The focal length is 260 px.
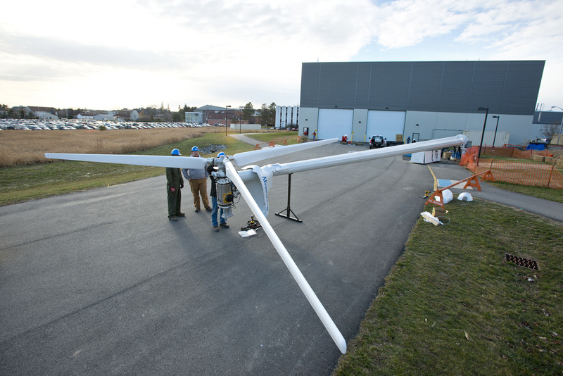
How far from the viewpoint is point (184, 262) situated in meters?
6.53

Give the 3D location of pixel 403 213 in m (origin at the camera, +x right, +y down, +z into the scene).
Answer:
(4.94, 1.04, 10.55)

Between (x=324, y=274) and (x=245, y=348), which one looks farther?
(x=324, y=274)

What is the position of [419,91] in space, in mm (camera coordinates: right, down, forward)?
(22703, -15967, 43000)

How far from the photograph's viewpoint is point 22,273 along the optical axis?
19.3ft

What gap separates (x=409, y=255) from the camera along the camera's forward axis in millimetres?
7004

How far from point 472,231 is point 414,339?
6.23 metres

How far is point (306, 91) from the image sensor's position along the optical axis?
48.6 meters

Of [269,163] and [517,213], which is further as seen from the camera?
[269,163]

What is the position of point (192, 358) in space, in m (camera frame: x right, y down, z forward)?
(-1.34, 2.57, 3.92)

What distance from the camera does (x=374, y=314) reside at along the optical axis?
15.9ft

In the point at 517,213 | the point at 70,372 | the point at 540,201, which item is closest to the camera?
the point at 70,372

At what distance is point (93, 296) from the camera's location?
5.25 m

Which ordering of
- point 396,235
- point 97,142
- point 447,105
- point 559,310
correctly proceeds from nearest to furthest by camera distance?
point 559,310
point 396,235
point 97,142
point 447,105

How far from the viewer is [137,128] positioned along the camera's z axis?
79250 millimetres

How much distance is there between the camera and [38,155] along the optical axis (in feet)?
69.3

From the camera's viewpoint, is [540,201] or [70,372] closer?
[70,372]

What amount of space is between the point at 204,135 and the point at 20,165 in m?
31.0

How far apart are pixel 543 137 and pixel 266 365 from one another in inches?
3983

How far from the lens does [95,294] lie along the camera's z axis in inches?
208

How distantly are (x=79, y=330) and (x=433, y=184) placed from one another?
17.2 m

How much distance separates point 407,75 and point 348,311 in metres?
47.7

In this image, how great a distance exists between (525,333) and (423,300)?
1.57 meters
